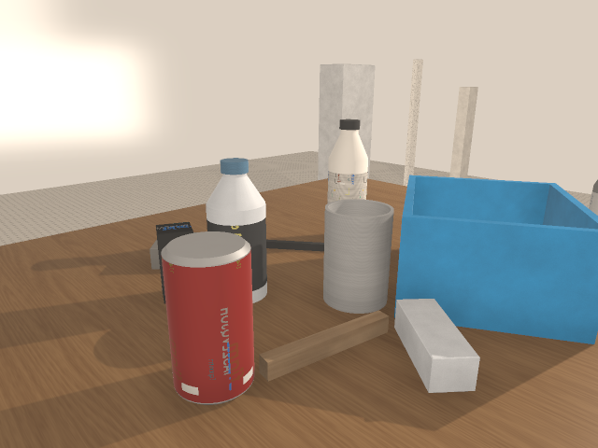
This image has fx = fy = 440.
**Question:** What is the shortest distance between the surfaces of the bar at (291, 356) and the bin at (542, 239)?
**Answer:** 0.03 m

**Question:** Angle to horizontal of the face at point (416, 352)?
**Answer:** 90°

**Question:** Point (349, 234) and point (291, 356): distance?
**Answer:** 0.14 m

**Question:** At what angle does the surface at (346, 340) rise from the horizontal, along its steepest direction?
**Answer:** 90°

